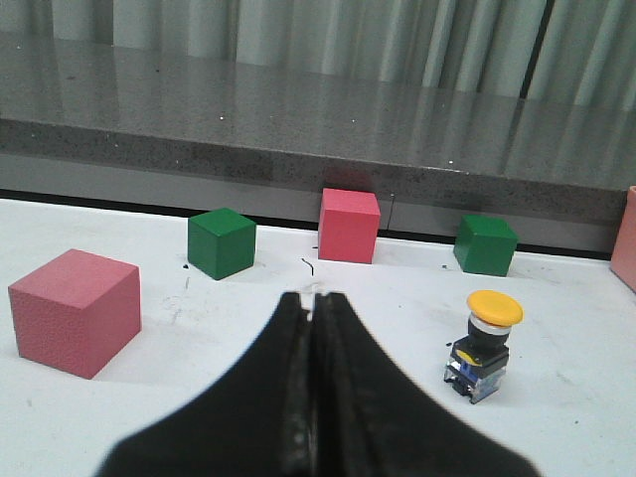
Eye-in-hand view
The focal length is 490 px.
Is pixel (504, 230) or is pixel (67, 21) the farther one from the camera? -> Probably pixel (67, 21).
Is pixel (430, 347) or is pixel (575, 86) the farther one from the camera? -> Probably pixel (575, 86).
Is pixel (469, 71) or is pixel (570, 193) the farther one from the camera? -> Probably pixel (469, 71).
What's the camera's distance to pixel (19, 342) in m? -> About 0.339 m.
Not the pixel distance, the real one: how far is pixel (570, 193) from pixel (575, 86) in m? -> 0.728 m or so.
